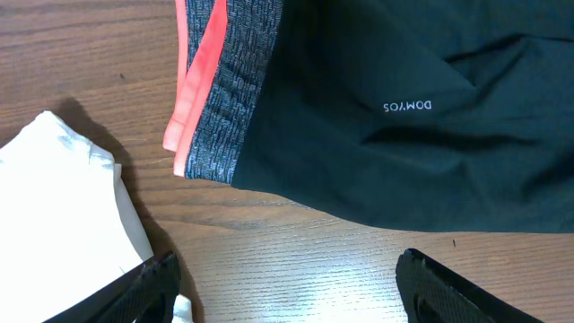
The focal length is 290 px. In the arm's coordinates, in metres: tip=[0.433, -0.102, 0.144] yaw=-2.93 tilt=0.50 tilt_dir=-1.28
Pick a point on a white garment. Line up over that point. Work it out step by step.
White garment: at (74, 242)
Going straight down, the gripper lands at: (295, 208)
Gap right in the picture: about -0.164 m
Gap up in the picture: about -0.023 m
Picture right, in the arm's axes = (cos(yaw), sin(yaw)) = (cos(-2.93), sin(-2.93)) = (-0.978, -0.210)
Picture up, in the arm's axes = (-sin(yaw), cos(yaw)) = (0.210, -0.978)
Move = gap right * picture right + gap up * picture up = -0.164 * (-0.978, -0.210) + (-0.023) * (0.210, -0.978) = (0.156, 0.057) m
Goal = tip + move = (0.433, -0.102) + (0.156, 0.057) = (0.589, -0.045) m
Distance to move = sqrt(0.156^2 + 0.057^2) = 0.166 m
Already lined up (within 0.02 m)? 0.166 >= 0.02, so no
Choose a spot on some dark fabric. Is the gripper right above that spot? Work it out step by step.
Dark fabric: at (411, 131)
Going straight down, the gripper lands at: (295, 208)
Gap right in the picture: about 0.095 m
Gap up in the picture: about 0.066 m
Picture right, in the arm's axes = (cos(yaw), sin(yaw)) = (cos(-2.93), sin(-2.93)) = (-0.978, -0.210)
Picture up, in the arm's axes = (-sin(yaw), cos(yaw)) = (0.210, -0.978)
Move = gap right * picture right + gap up * picture up = 0.095 * (-0.978, -0.210) + 0.066 * (0.210, -0.978) = (-0.079, -0.084) m
Goal = tip + move = (0.433, -0.102) + (-0.079, -0.084) = (0.354, -0.186) m
Distance to move = sqrt((-0.079)^2 + (-0.084)^2) = 0.115 m
Lined up (within 0.02 m)? 0.115 >= 0.02, so no
